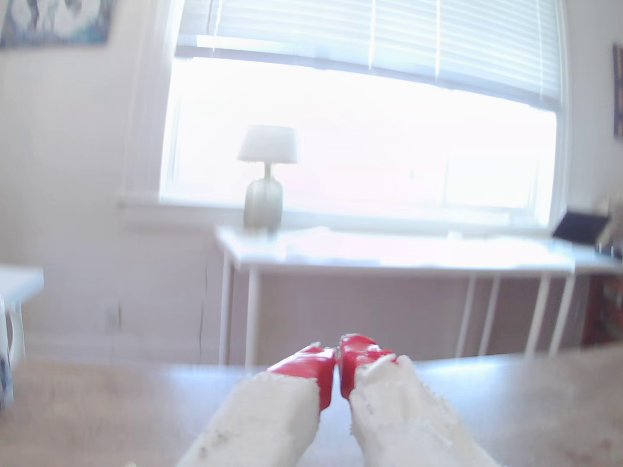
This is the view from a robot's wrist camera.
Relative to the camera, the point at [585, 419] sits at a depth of 0.5 m.
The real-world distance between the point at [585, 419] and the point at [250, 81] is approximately 1.9 m.
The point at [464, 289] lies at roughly 2.3 m from the camera.
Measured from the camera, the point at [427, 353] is 2.3 m away.
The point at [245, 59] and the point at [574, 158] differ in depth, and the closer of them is the point at [245, 59].
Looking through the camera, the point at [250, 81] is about 2.1 m away.
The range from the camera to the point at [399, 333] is 2.3 m.
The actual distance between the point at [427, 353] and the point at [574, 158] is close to 1.3 m.
